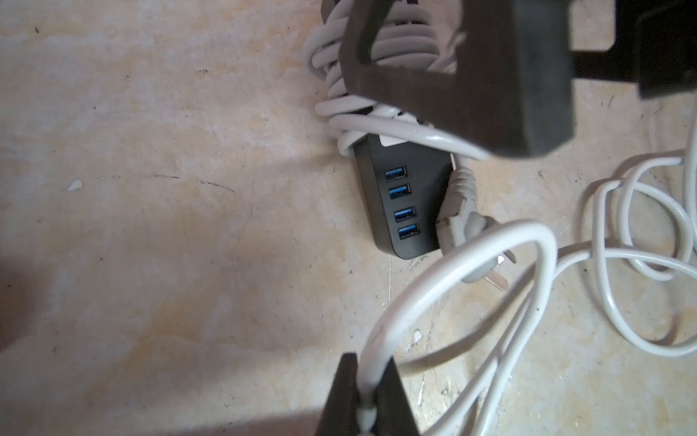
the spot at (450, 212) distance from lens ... 13.8cm.
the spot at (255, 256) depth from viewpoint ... 17.0cm.
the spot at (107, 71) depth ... 18.2cm.
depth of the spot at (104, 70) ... 18.2cm.
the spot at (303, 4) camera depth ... 21.1cm.
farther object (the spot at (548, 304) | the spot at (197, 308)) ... The spot at (548, 304).
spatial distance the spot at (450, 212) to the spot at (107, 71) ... 23.2cm.
